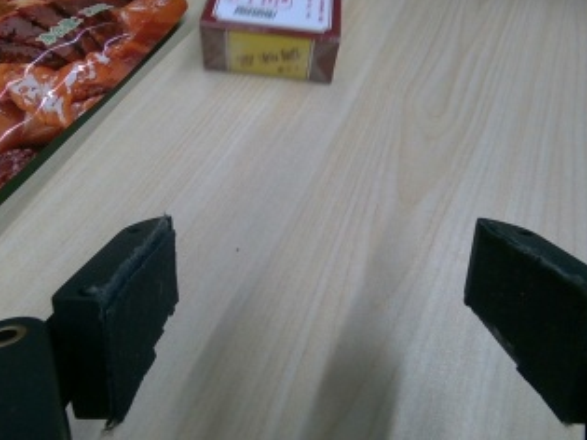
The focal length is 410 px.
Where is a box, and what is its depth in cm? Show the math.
Position in the image: (271, 32)
Endpoints: (202, 37), (340, 37)
Size in pixels = 340 − 202 = 138 px
Actual size ≈ 5.8 cm
Depth = focal length × actual size / size in pixels = 410 × 5.8 / 138 = 17.2 cm
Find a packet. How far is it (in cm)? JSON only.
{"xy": [12, 60], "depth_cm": 16.2}
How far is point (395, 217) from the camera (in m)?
0.151
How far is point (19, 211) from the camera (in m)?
0.140
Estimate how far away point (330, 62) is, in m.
0.176
